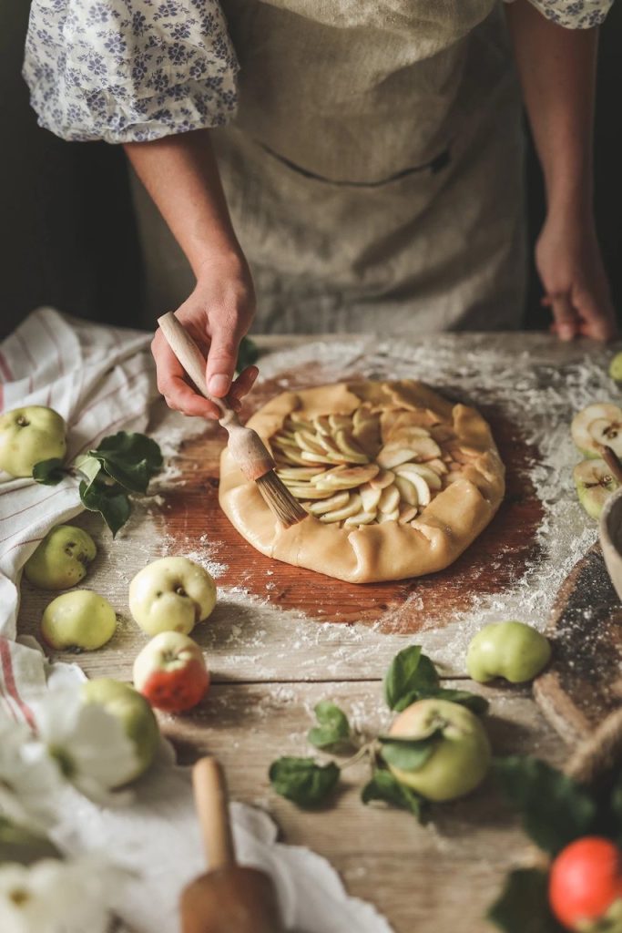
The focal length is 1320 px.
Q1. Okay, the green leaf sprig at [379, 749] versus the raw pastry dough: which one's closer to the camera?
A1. the green leaf sprig

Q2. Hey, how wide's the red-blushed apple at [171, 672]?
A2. 6.2 cm

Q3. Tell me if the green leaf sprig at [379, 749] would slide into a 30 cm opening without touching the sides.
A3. yes

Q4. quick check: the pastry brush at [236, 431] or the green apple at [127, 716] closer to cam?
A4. the green apple

